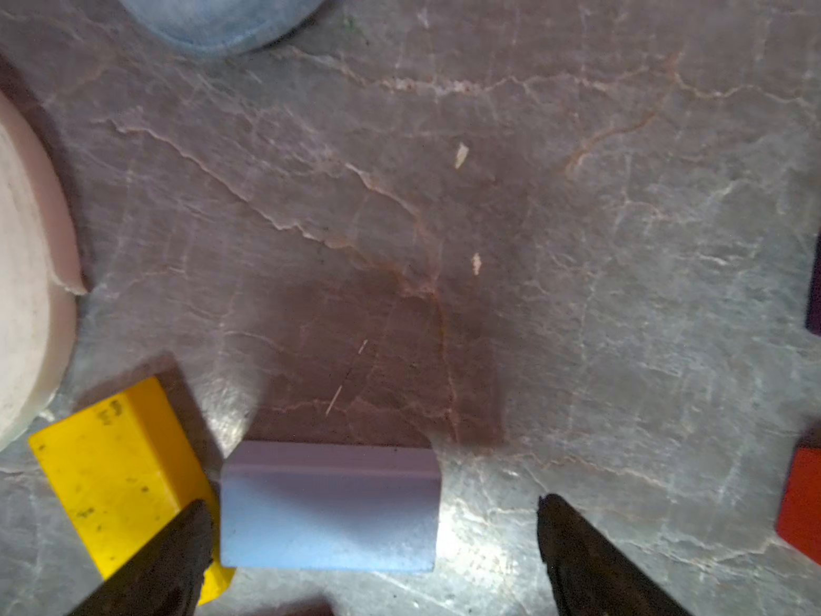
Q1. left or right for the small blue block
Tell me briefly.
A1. Hmm, left.

